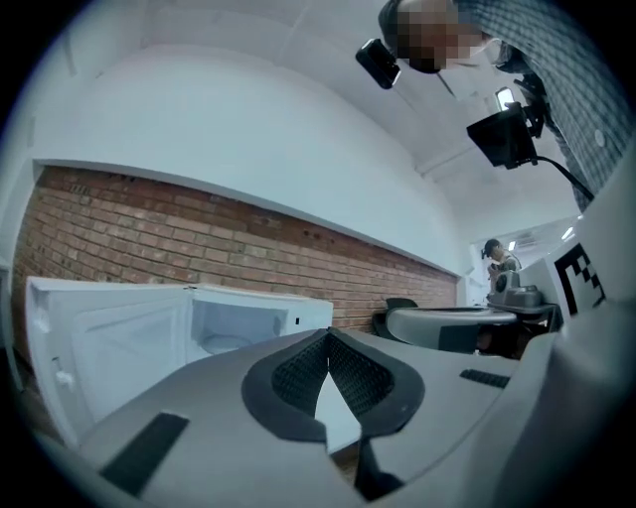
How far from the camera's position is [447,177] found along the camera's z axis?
2.070 m

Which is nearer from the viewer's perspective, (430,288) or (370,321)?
(370,321)

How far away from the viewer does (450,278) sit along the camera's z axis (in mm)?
2235

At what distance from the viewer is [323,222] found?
0.885m

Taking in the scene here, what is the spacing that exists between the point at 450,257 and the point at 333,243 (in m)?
2.240

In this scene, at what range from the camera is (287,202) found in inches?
29.32

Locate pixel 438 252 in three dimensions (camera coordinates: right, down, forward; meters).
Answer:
(1.557, -0.017, 1.722)

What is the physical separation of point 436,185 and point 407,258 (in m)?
2.009

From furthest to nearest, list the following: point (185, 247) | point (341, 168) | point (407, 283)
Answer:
point (407, 283) → point (341, 168) → point (185, 247)

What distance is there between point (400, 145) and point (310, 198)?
196.1cm

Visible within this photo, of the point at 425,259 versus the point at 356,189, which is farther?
the point at 425,259

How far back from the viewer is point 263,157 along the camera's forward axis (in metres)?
0.711

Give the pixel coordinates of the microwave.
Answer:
(259, 320)

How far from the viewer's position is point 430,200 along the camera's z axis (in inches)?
74.38

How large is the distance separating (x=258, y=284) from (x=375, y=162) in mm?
1423

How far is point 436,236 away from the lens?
5.788ft

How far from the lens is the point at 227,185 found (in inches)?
23.61

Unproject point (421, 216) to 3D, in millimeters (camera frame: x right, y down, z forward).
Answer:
(1191, -445, 1586)

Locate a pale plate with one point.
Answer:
[227,343]
